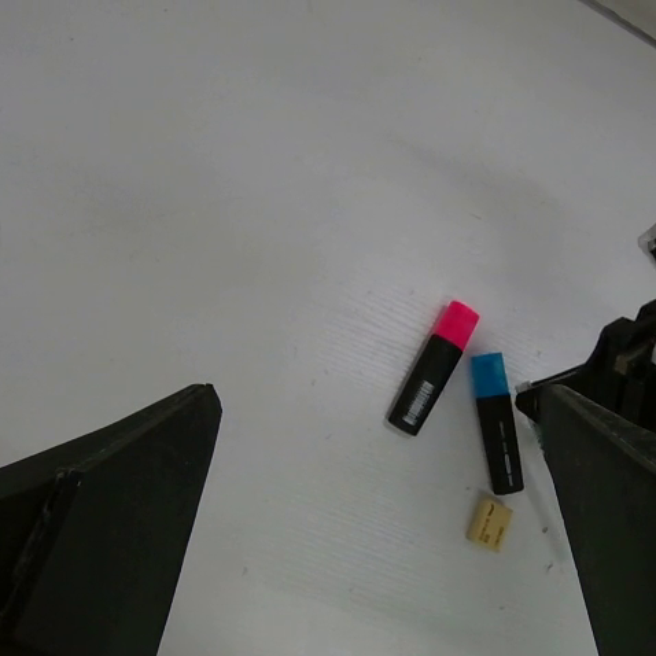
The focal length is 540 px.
1. is the pink-capped highlighter at (445, 346) over 1.7 inches wide
Format: JSON
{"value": false}
2. I need the width of the blue-capped highlighter at (487, 367). [inches] Format: JSON
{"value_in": 1.0}
3. What is the longest measurement of the blue-capped highlighter at (487, 367) in inches? Format: JSON
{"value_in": 4.1}
4. Width of the yellowish eraser please. [inches] Format: JSON
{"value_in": 1.0}
5. The length of the pink-capped highlighter at (445, 346) is what in inches? Format: JSON
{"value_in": 4.1}
6. Please tell me the depth of the blue-capped highlighter at (487, 367) as seen from the camera. [inches] Format: JSON
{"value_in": 15.9}
